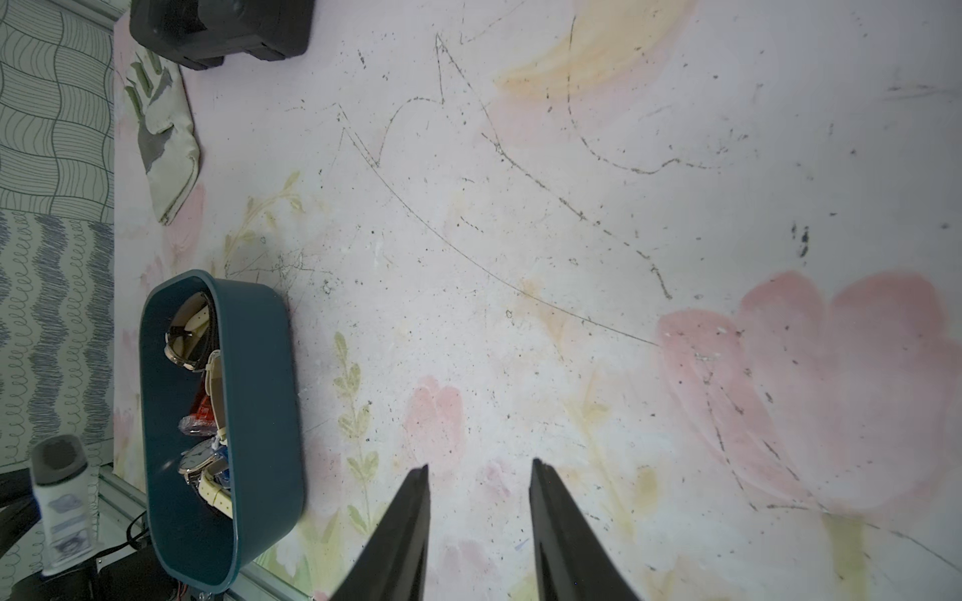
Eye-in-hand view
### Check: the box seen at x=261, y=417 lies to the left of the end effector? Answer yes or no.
Yes.

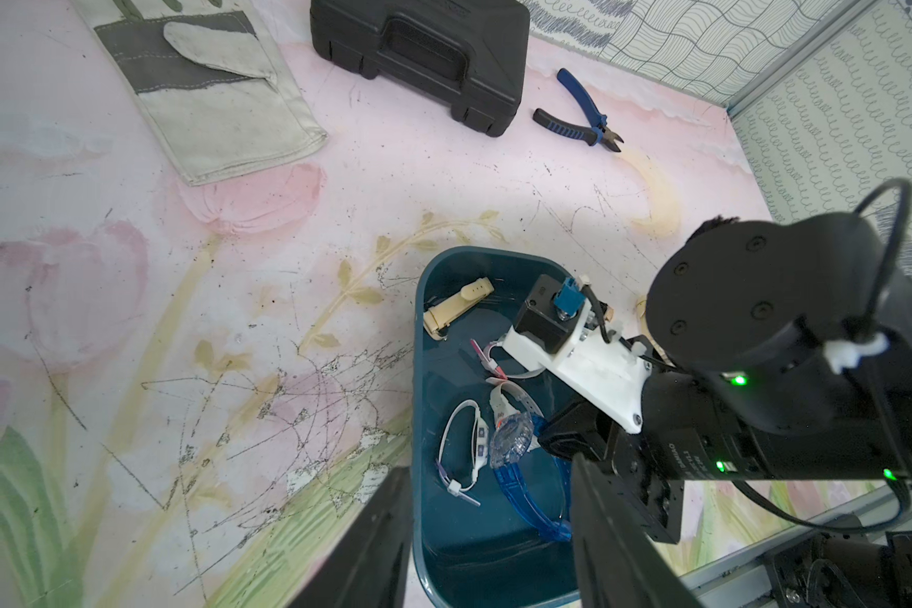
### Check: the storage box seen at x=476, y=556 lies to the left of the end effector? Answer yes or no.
Yes.

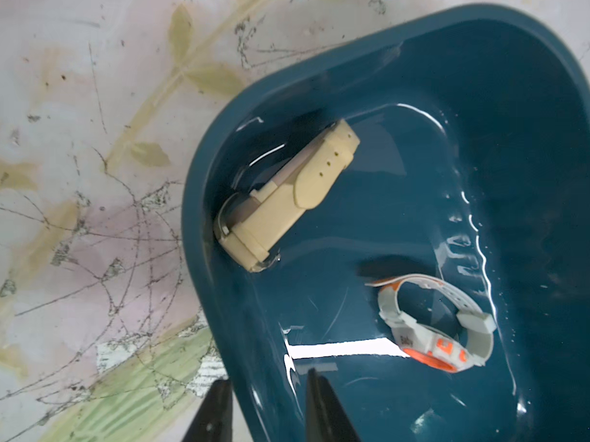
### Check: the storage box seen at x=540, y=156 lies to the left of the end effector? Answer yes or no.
No.

